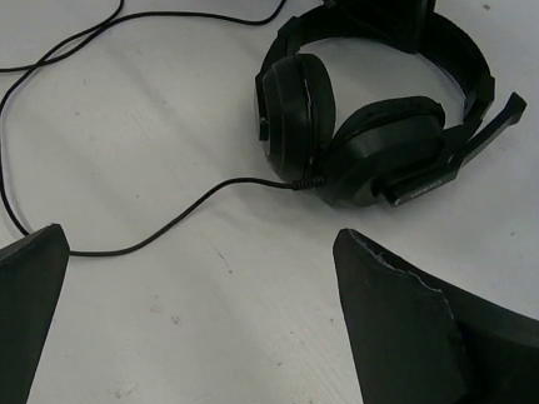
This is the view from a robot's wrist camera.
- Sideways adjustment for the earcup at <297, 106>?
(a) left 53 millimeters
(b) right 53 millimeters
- (b)
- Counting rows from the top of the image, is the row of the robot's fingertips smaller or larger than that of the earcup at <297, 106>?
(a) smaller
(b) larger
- (b)
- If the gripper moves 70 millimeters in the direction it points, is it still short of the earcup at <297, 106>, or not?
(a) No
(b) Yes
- (b)
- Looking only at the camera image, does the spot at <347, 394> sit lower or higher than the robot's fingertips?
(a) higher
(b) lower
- (b)
